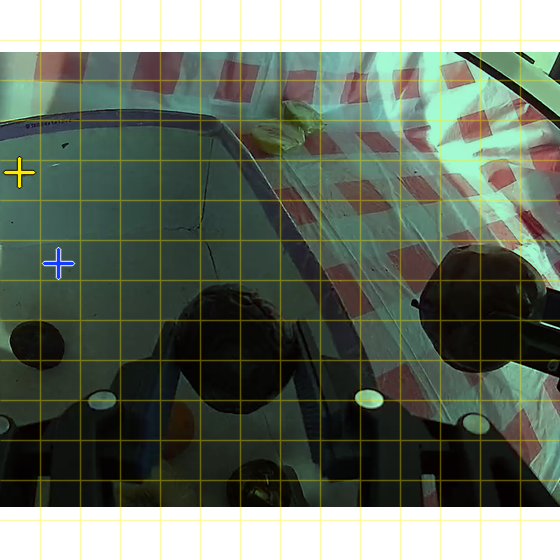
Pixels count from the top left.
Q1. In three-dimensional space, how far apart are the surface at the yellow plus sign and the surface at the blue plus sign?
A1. Close to 0.084 metres.

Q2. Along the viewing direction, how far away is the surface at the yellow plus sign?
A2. Roughly 0.210 metres.

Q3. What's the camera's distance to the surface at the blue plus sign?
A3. Approximately 0.260 metres.

